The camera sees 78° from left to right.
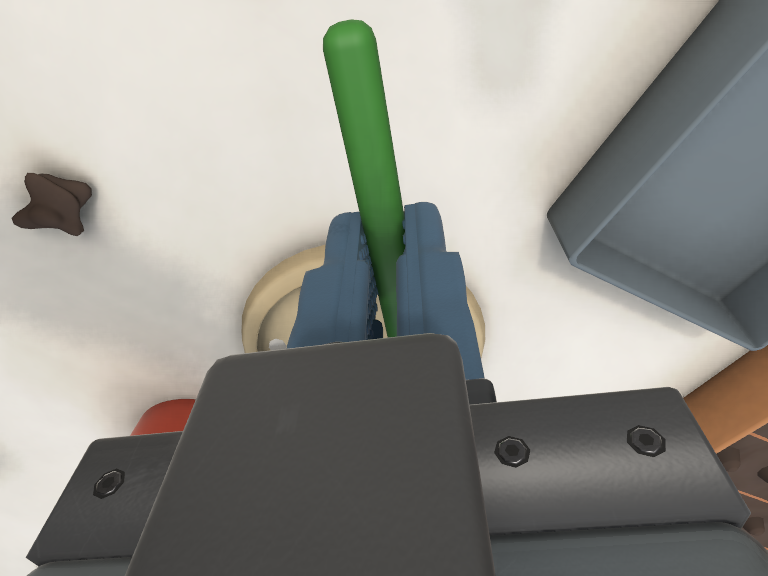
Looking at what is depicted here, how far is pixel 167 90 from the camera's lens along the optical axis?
22.0cm

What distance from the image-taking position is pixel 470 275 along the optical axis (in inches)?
11.13

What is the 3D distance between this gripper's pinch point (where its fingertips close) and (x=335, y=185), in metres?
0.102

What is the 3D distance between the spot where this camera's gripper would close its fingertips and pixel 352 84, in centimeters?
5.6

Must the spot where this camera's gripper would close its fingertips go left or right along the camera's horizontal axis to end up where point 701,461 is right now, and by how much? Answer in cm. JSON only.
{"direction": "right", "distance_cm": 3.9}

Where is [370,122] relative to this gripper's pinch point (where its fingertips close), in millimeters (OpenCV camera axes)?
(-5, -27, -37)

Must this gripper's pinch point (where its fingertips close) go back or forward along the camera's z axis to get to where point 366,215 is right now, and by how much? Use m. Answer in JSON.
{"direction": "back", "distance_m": 0.019}

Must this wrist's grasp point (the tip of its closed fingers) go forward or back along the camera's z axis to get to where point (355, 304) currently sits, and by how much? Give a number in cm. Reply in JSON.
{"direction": "back", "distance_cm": 4.3}

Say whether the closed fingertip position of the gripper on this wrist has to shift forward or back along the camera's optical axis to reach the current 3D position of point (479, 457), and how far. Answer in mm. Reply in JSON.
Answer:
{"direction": "back", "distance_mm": 91}

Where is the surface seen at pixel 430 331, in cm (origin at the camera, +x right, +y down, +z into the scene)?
(1.0, 0.9, 10.1)

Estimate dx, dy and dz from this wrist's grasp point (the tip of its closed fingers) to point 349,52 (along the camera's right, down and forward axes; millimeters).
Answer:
(-10, -40, -47)

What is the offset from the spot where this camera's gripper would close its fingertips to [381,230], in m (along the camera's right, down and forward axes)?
(-0.003, -0.002, -0.017)

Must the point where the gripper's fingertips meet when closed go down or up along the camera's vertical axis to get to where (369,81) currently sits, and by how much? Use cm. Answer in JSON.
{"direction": "up", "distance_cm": 3.5}

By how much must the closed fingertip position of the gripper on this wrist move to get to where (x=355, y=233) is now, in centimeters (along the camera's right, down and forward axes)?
(-1.0, -0.1, -1.8)

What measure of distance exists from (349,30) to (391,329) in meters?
0.094

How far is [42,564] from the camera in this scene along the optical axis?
0.220 feet

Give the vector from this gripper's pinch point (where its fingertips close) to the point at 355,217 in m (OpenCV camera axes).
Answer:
(-0.011, -0.007, -0.011)

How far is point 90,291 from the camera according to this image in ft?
0.970
